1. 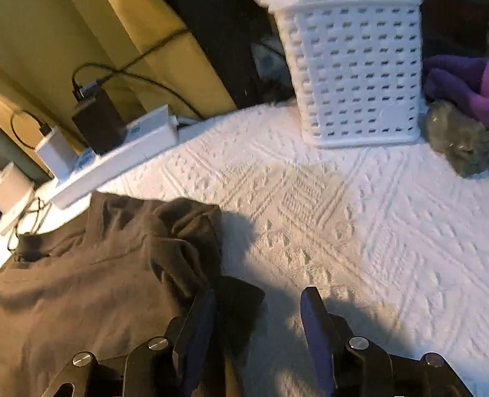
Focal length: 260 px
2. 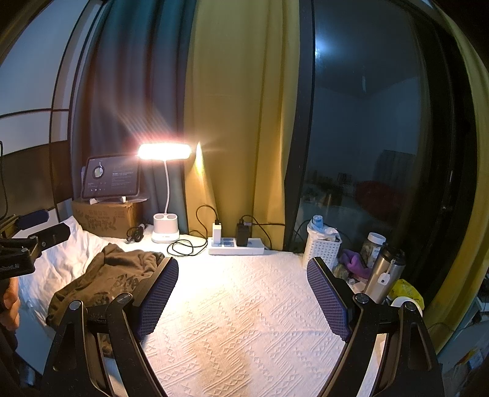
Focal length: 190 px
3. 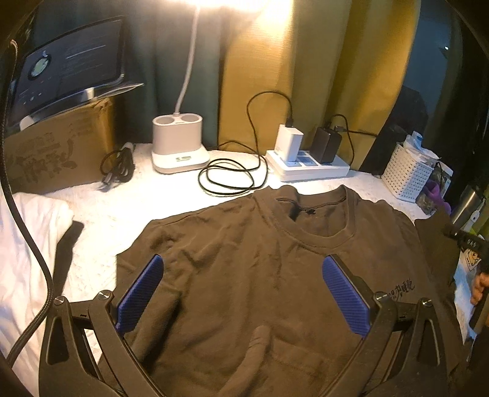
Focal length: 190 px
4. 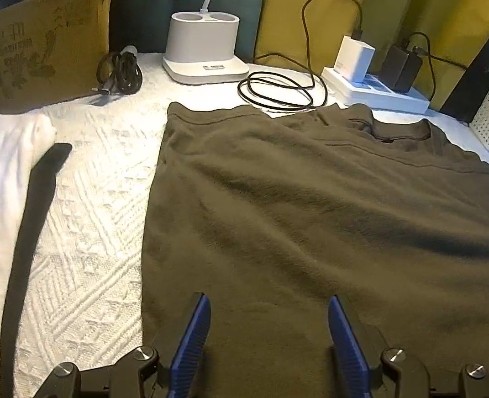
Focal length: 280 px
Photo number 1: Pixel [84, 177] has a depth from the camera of 26.5 centimeters.
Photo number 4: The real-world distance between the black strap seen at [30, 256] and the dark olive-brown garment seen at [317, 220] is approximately 19.0 centimeters.
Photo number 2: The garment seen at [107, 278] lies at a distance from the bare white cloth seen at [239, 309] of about 33.9 centimeters.
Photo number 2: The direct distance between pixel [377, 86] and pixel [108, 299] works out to 107.0 centimeters.
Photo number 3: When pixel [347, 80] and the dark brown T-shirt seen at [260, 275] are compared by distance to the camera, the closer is the dark brown T-shirt seen at [260, 275].
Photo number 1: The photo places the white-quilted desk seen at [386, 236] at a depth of 13.1 centimeters.
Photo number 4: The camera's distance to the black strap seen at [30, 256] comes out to 13.7 centimeters.
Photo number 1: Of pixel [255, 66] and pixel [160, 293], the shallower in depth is pixel [160, 293].
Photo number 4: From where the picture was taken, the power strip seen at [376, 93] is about 33.5 centimeters away.
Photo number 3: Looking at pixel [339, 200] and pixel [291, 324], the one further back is pixel [339, 200].
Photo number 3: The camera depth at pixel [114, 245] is 17.6 centimeters.
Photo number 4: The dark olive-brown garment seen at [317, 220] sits 17.8 centimeters from the camera.
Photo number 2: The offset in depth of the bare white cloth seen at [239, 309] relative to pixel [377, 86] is -7.7 centimeters.
